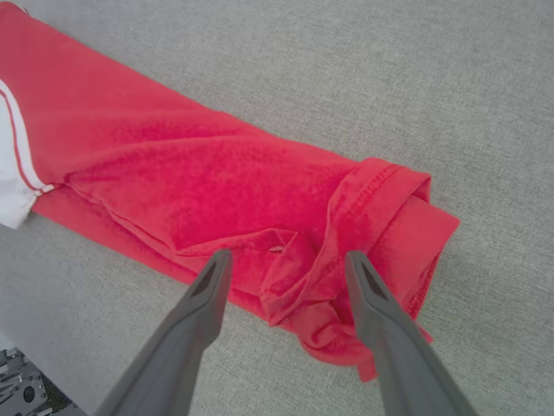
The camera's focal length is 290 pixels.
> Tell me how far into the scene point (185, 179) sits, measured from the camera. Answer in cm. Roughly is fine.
approximately 19 centimeters
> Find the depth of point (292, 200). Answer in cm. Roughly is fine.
approximately 17 centimeters
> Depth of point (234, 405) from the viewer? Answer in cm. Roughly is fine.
approximately 17 centimeters
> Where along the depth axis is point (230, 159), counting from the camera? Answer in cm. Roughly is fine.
approximately 18 centimeters
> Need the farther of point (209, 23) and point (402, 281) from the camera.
point (209, 23)
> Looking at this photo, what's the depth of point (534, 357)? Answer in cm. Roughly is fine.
approximately 14 centimeters
